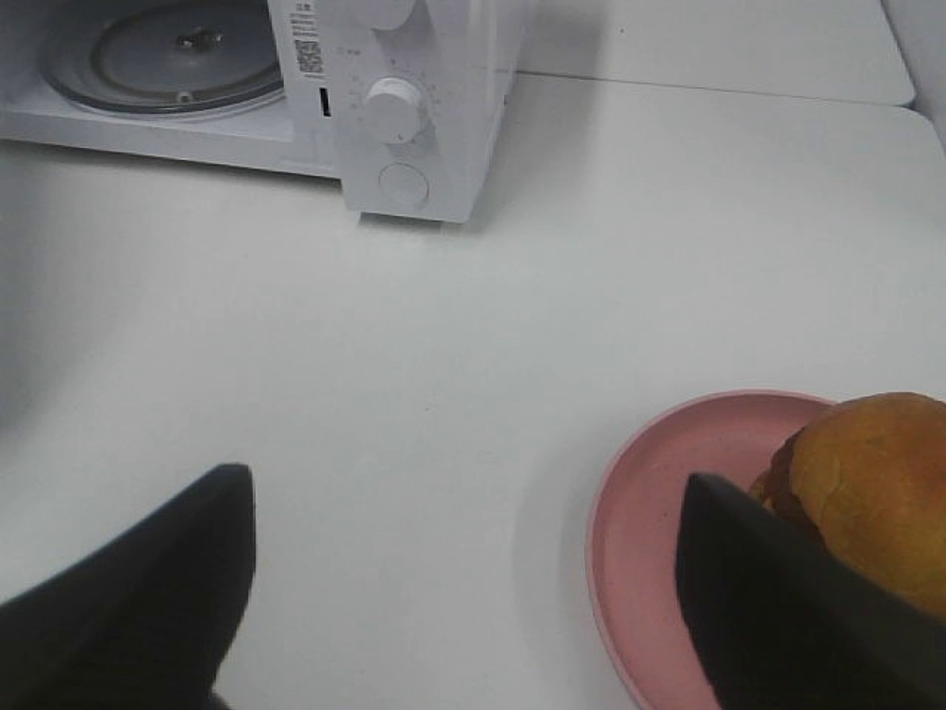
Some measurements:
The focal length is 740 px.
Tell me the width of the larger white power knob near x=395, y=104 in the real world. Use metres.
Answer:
0.037 m
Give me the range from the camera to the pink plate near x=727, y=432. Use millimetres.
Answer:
401 mm
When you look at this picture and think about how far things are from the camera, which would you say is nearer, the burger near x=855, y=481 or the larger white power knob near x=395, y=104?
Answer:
the burger
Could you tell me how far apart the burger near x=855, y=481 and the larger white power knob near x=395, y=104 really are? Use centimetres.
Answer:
32.1 cm
